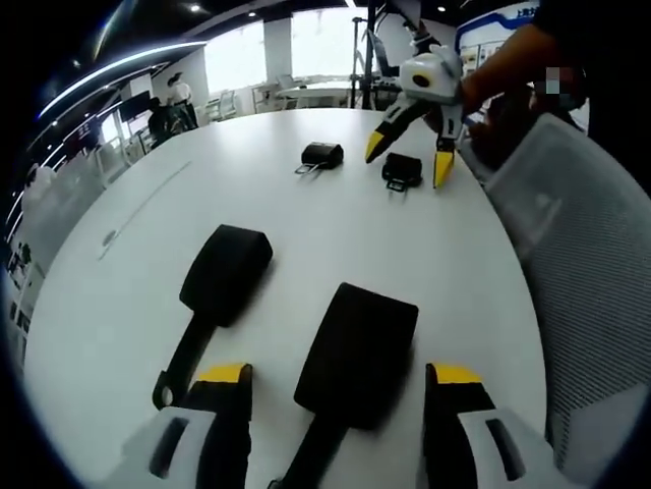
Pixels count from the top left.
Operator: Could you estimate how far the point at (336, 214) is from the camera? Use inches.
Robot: 8.6
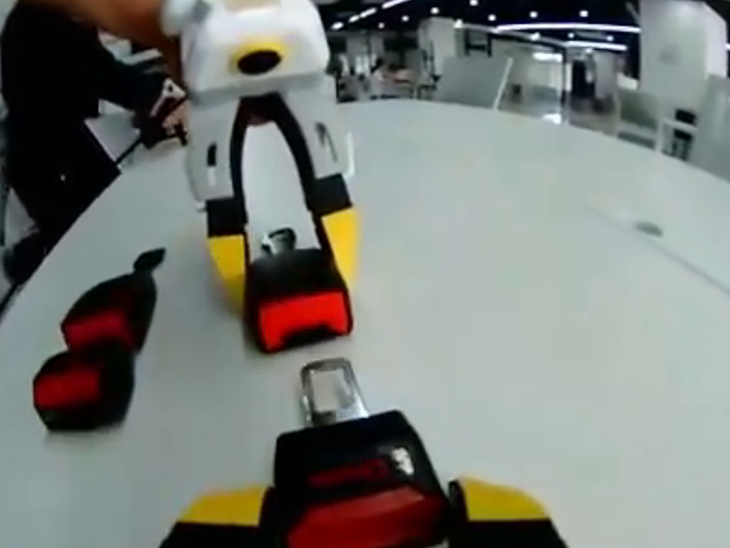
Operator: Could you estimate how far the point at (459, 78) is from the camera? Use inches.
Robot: 59.7
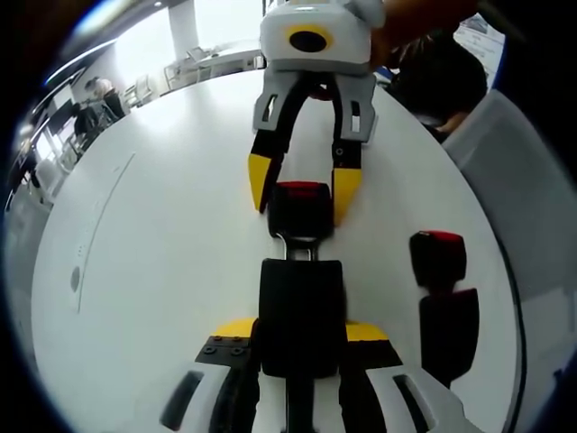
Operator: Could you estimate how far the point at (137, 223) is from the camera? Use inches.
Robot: 6.5
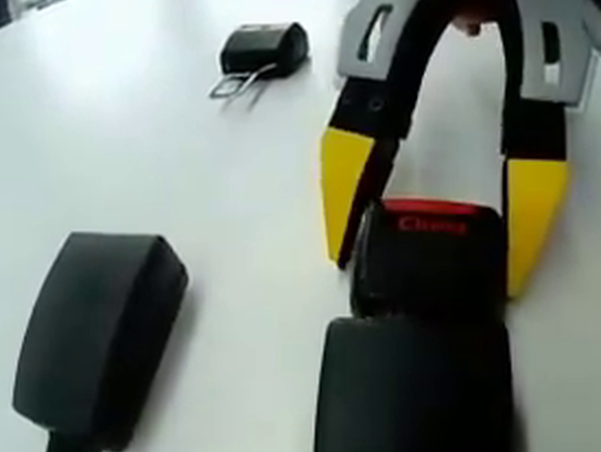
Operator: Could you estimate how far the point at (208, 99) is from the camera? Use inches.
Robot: 10.8
